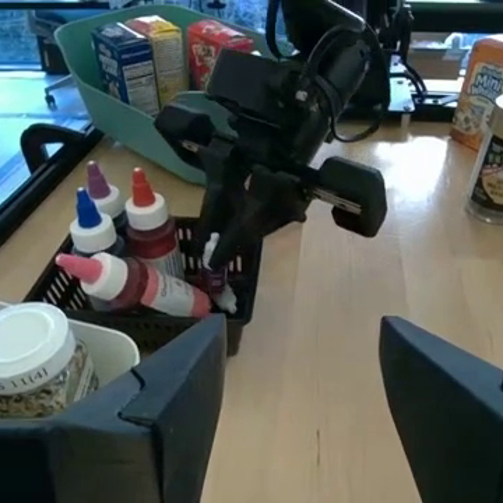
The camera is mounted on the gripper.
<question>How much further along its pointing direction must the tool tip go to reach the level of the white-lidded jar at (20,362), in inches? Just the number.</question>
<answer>2.5</answer>
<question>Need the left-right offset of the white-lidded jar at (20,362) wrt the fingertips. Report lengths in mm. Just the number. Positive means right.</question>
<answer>-110</answer>
